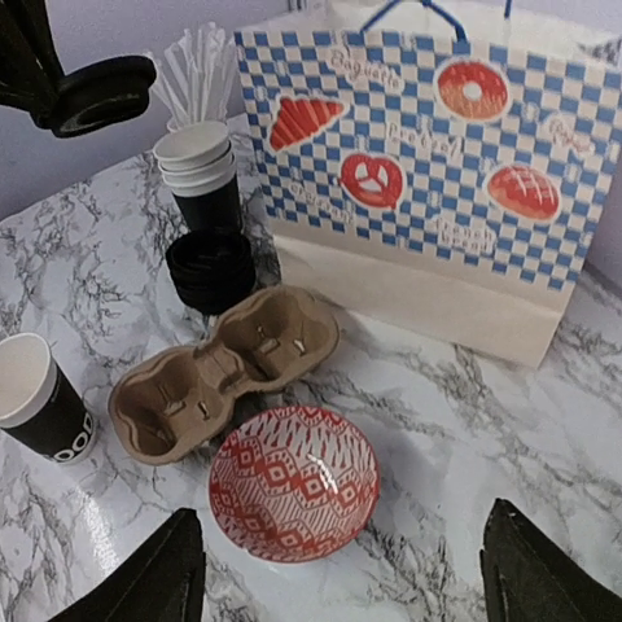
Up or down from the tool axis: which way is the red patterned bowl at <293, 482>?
down

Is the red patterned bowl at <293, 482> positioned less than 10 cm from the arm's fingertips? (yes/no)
no

